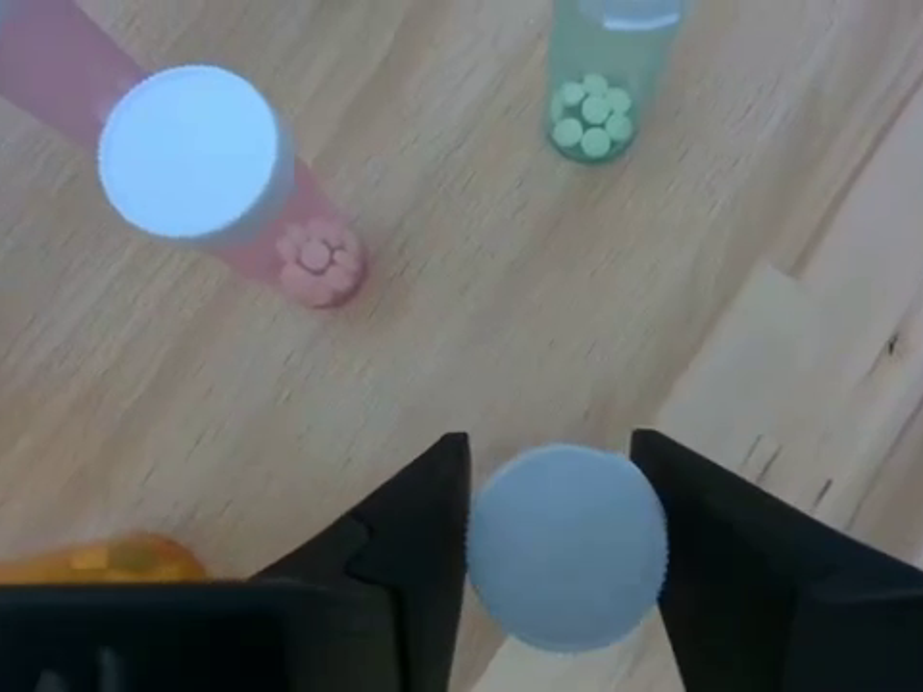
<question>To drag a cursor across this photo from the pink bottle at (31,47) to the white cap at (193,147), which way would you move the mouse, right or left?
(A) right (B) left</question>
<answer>A</answer>
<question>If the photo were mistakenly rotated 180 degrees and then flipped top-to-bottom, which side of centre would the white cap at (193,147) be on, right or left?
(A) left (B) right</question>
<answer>B</answer>
